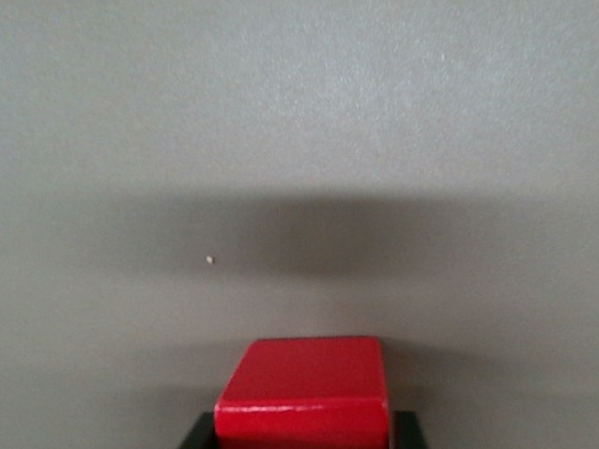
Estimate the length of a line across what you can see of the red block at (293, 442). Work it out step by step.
Real span ≈ 4.8 cm
Edge pixels: (220, 443), (387, 441)
Span in the image = √((387 − 220)² + (443 − 441)²) = 167 px
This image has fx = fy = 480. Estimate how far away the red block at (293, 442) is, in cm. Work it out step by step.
Distance from the camera = focal length × real span ÷ span in the image = 480 × 4.8 ÷ 167 = 13.8 cm
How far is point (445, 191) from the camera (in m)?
0.166
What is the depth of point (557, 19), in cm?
15.3
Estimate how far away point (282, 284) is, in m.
0.175
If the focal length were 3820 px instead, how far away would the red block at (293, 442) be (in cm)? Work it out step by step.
Distance from the camera = focal length × real span ÷ span in the image = 3820 × 4.8 ÷ 167 = 109.8 cm
